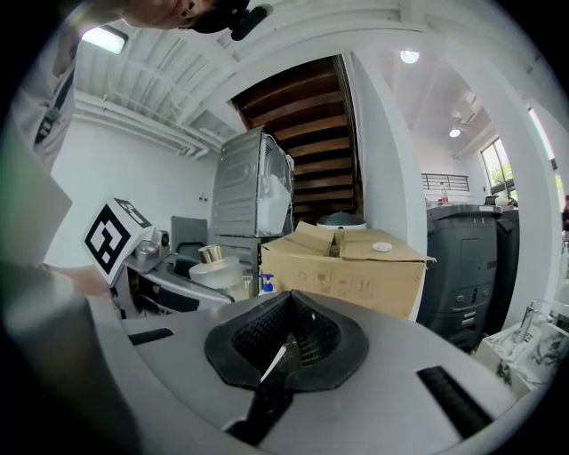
**Question:** Measure the bottle near (218, 267) to the point at (380, 225), straight line.
**Answer:** about 1.15 meters

**Question:** For this image, determine the depth of the point at (288, 121).
**Answer:** about 1.40 meters

**Question:** Find which of the point at (324, 121) and the bottle near (218, 267) lies farther from the camera.
**Answer:** the point at (324, 121)

**Question:** Distance of the point at (311, 212) from the lens?
**Answer:** about 2.57 meters

**Question:** does the point at (308, 207) exceed 1 meter in distance from the camera
Reply YES or NO.
**Answer:** YES

**Question:** Which has the larger distance to the camera, the point at (240, 123) or the point at (237, 163)?
**Answer:** the point at (240, 123)

**Question:** How far apart are the point at (288, 121) and the point at (237, 163) in real space, point to point?
**Answer:** about 1.00 meters

